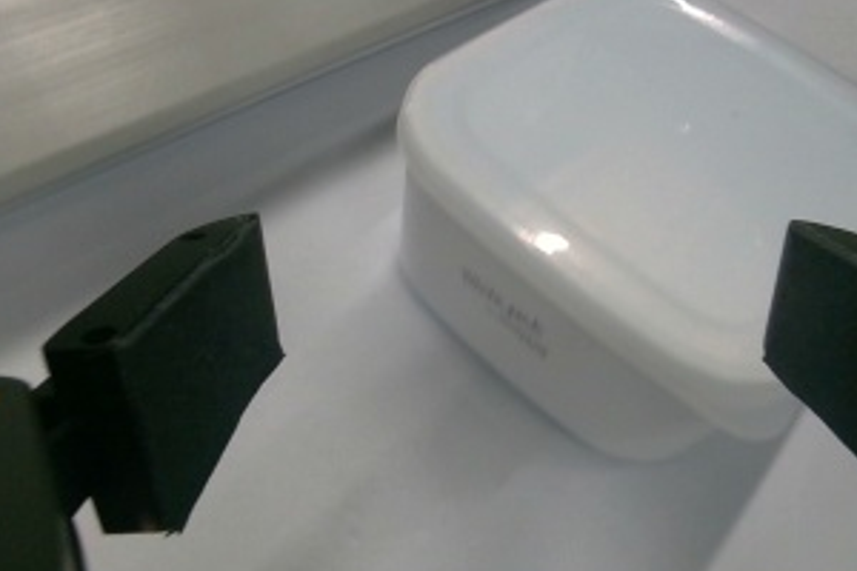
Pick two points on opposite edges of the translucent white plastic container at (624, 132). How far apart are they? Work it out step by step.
Real size ~ 12.7 cm
Opposite edges: (520, 390), (739, 18)
Apparent size = sqrt((739 - 520)**2 + (390 - 18)**2) = 432 px
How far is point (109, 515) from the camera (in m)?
0.073
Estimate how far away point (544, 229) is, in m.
0.135
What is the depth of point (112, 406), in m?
0.069
